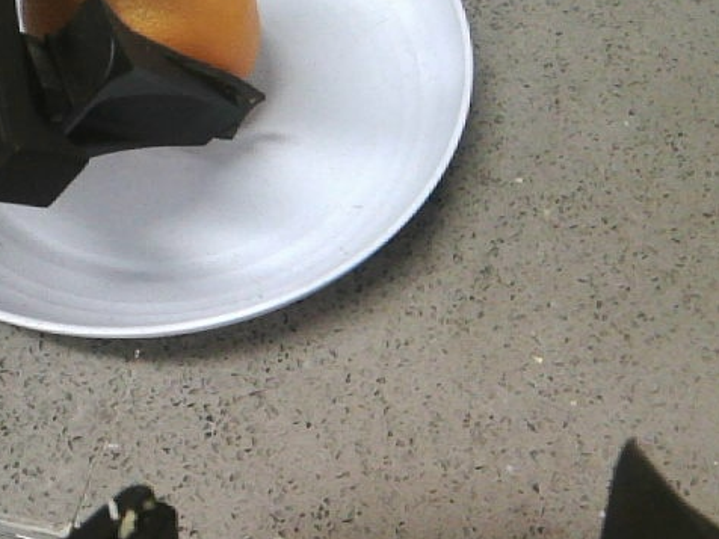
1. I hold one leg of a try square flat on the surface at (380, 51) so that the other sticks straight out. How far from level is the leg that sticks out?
Approximately 66 deg.
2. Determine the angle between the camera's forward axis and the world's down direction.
Approximately 29 deg.
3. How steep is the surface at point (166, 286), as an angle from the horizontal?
Approximately 24 deg.
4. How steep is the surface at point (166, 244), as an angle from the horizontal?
Approximately 3 deg.
